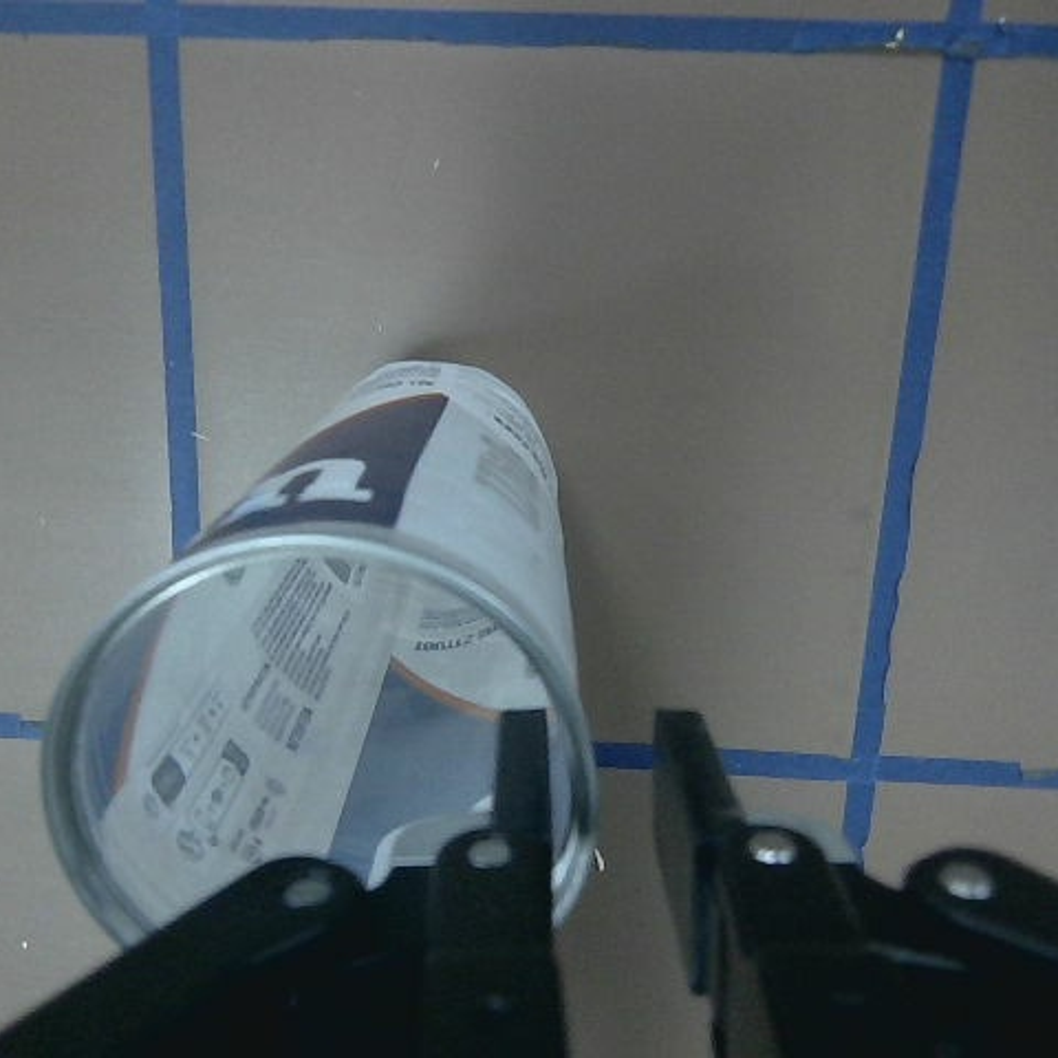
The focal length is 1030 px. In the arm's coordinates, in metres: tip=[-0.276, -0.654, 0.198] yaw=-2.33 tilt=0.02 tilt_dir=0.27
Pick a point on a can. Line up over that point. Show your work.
Can: pixel (298, 693)
Where the gripper would land: (603, 775)
Gap right in the picture ≈ -0.062 m
Gap up in the picture ≈ -0.006 m (as if seen from straight overhead; perspective puts the point's pixel above the landing spot)
Picture right, in the arm's axes = (cos(yaw), sin(yaw)) = (cos(-2.33), sin(-2.33)) = (-0.688, -0.725)
Picture up, in the arm's axes = (-sin(yaw), cos(yaw)) = (0.725, -0.688)
Move = gap right × picture right + gap up × picture up = -0.062 × (-0.688, -0.725) + (-0.006) × (0.725, -0.688) = (0.038, 0.049) m
Target = tip + move = (-0.276, -0.654) + (0.038, 0.049) = (-0.238, -0.605) m
Distance to move = √(0.038² + 0.049²) = 0.062 m
Lined up before moving (within 0.02 m)? 0.062 ≥ 0.02, so no
